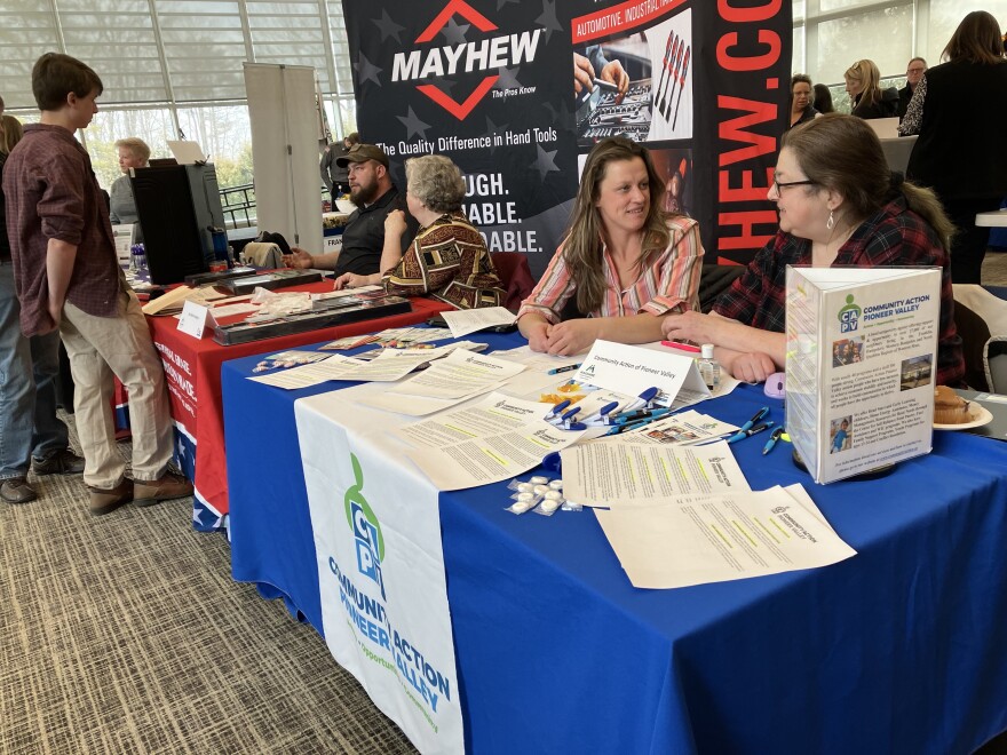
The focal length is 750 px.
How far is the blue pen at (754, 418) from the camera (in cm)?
122.5
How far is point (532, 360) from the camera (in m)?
1.69
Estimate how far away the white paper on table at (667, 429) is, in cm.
119.7
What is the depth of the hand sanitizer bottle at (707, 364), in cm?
141.9
